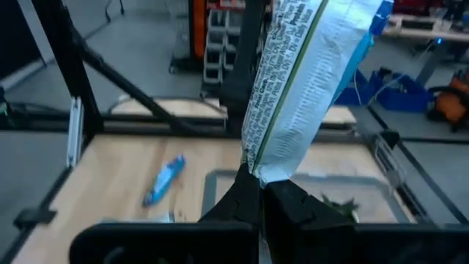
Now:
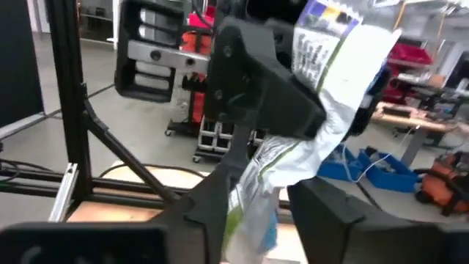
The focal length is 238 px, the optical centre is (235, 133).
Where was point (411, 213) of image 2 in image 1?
[420, 133]
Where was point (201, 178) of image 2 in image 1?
[210, 108]
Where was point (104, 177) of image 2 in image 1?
[113, 111]
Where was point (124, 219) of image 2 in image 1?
[138, 148]
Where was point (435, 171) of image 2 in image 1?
[452, 88]
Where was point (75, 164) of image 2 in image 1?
[79, 98]
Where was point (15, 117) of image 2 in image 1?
[15, 67]
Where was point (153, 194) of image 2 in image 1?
[164, 123]
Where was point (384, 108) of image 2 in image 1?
[403, 21]
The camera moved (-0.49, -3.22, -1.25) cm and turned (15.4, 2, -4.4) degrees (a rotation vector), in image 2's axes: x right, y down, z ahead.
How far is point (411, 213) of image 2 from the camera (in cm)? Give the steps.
Match in image 1: (420, 133)
Lens distortion: small
With the camera's turn undone = (420, 133) rotated by (-15.4, -2, 4.4) degrees = (412, 212)
Parallax in x = 412 - 411 = 1 px, too small to triangulate
Estimated depth ≈ 213.8 cm
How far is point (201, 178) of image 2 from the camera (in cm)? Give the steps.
Match in image 1: (210, 108)
Lens distortion: small
With the camera's turn undone = (210, 108) rotated by (-15.4, -2, 4.4) degrees = (201, 170)
Parallax in y = 170 - 178 = -8 px, too small to triangulate
Estimated depth ≈ 73.8 cm
